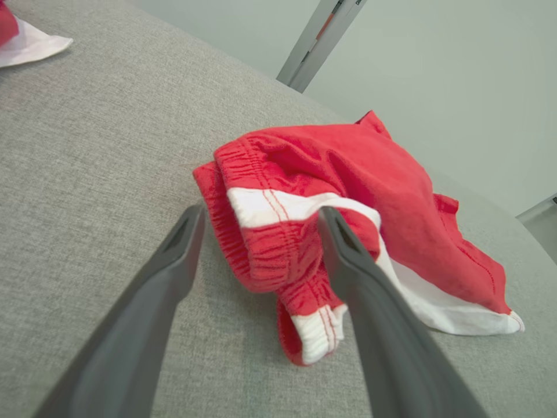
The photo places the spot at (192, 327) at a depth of 0.125 meters.
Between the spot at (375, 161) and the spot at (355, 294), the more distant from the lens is the spot at (375, 161).
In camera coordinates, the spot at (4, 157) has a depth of 0.118 meters.
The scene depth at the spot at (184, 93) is 0.217 meters.
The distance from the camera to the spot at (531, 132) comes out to 0.789 meters.
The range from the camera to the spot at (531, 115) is 0.750 meters.
